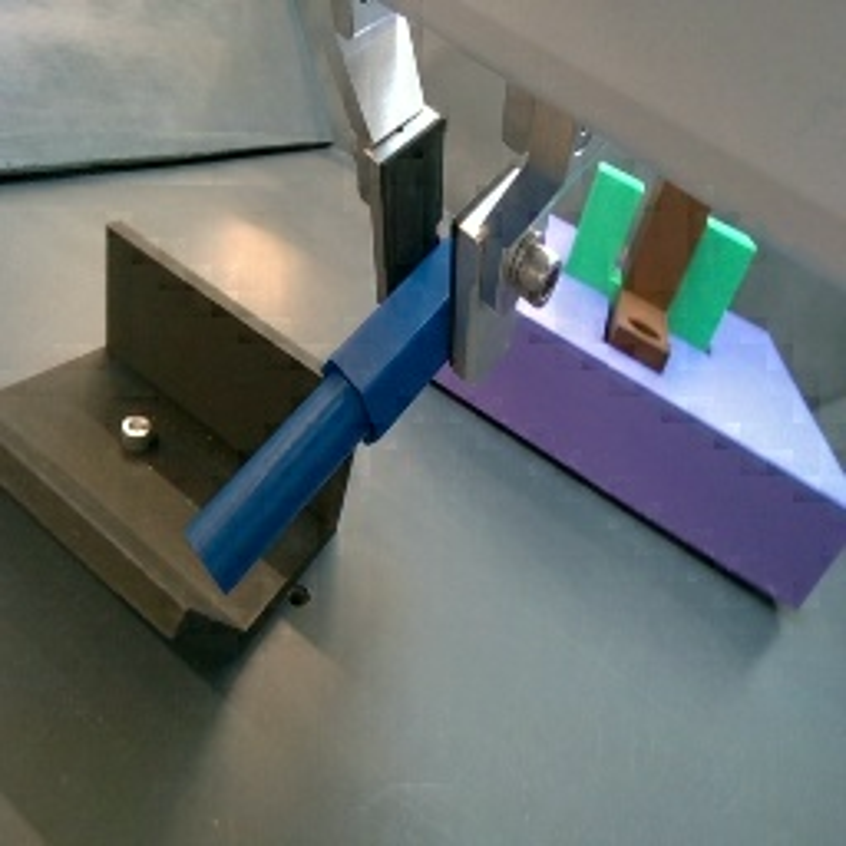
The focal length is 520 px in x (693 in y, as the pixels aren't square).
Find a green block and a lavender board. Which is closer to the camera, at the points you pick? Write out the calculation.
Green block: pixel (609, 213), depth ≈ 33.3 cm
Lavender board: pixel (722, 451), depth ≈ 25.4 cm
Depths: 25.4 < 33.3
Answer: lavender board
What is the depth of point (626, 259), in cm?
34.5
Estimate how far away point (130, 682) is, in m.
0.14
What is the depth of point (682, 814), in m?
0.17
